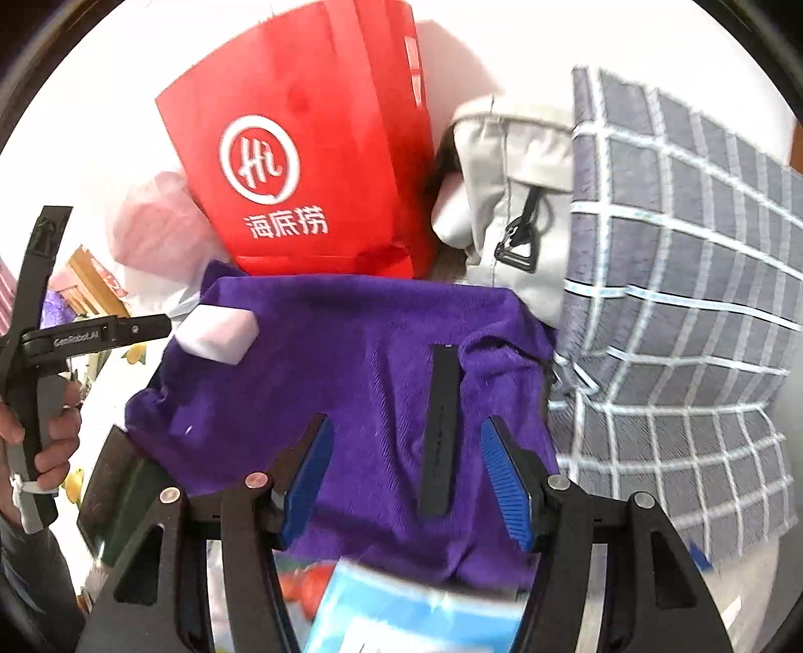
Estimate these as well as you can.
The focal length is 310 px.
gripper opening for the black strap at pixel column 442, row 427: 2.3 cm.
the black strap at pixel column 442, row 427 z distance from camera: 20.3 cm.
